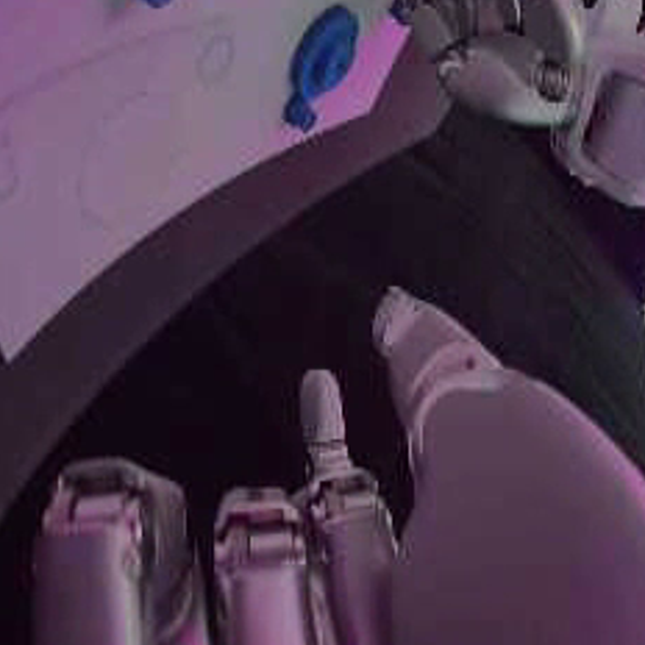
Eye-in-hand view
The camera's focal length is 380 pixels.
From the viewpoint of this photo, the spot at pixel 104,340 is 10.5 inches away.
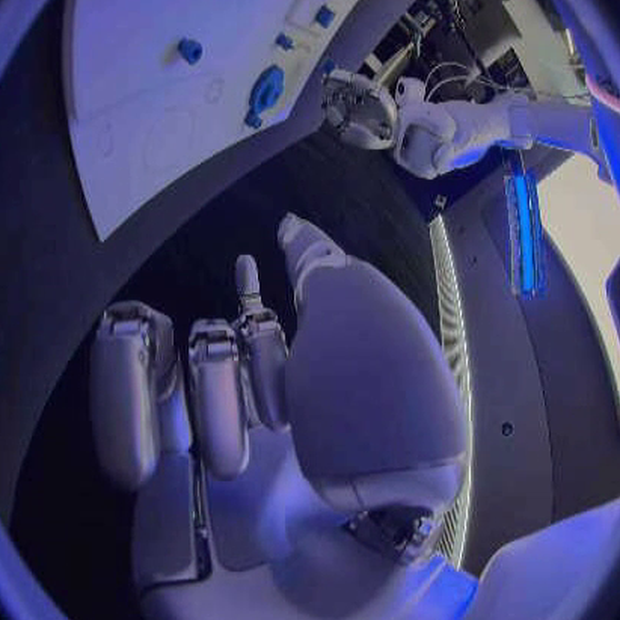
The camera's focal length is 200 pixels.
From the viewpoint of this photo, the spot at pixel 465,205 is 85.3 inches away.
